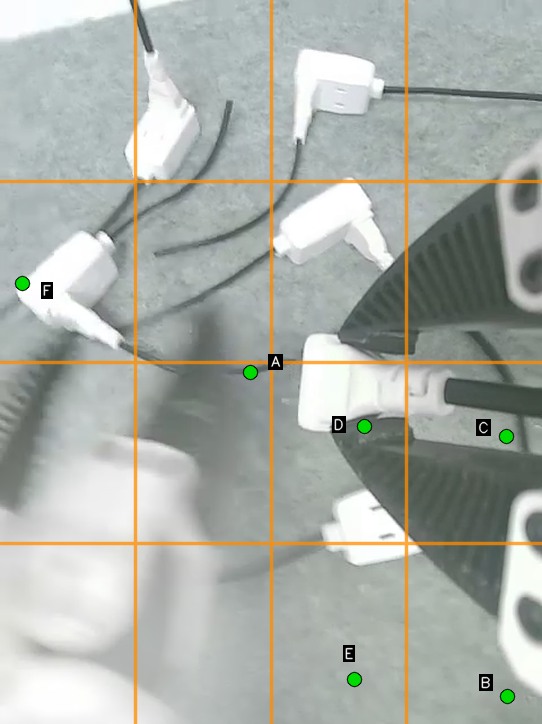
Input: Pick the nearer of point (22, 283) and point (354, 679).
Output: point (354, 679)
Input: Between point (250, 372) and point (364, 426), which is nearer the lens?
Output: point (364, 426)
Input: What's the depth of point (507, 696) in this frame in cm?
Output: 20.3 centimeters
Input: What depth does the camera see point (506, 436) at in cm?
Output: 24.2 centimeters
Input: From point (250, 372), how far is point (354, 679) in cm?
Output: 14.2 centimeters
